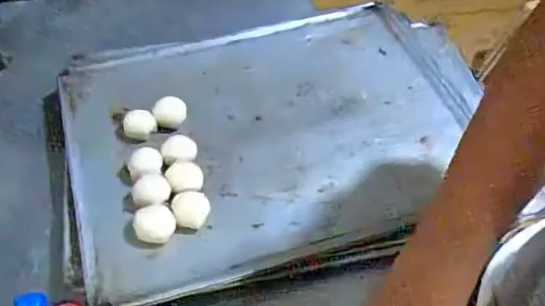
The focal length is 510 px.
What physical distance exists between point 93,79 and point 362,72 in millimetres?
337

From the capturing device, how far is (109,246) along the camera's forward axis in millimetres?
502

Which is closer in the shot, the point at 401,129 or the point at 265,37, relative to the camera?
the point at 401,129

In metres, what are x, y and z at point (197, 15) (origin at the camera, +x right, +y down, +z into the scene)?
(-0.127, -0.232, 0.859)

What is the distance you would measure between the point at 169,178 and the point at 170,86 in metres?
0.153

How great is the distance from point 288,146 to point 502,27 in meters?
1.277

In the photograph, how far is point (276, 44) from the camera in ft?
2.255

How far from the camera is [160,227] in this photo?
0.505 m

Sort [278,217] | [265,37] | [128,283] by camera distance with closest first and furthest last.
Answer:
1. [128,283]
2. [278,217]
3. [265,37]

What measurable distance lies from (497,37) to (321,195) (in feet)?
3.997

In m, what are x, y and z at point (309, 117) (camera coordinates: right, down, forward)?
(0.045, -0.043, 0.620)

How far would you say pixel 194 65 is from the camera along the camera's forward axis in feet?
2.125

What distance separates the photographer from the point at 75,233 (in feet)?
1.673

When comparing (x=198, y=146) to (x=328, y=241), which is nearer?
(x=328, y=241)

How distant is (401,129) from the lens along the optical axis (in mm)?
607

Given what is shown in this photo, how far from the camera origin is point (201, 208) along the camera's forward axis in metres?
0.512

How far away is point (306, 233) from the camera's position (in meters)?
0.521

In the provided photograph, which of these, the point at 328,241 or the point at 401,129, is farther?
the point at 401,129

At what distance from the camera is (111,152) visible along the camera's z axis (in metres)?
0.560

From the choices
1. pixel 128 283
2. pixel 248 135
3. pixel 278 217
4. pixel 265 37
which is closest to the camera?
pixel 128 283

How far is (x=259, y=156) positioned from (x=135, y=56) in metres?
0.213

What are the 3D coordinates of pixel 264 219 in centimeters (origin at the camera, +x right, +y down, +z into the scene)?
(-0.8, 6.8, 53.1)

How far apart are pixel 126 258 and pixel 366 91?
34.3 centimetres
